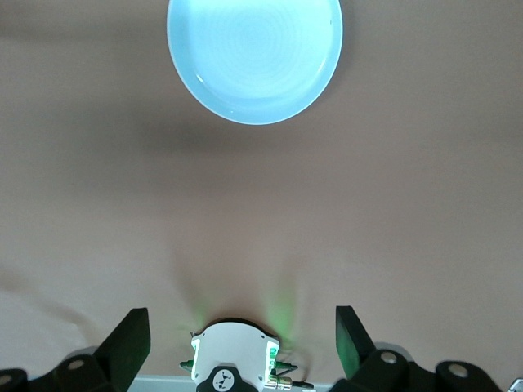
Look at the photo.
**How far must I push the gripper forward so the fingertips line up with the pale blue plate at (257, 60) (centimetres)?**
Approximately 21.9 cm.

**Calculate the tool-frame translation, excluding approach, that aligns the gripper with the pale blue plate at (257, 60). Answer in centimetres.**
0.5 cm right, 19.1 cm up.

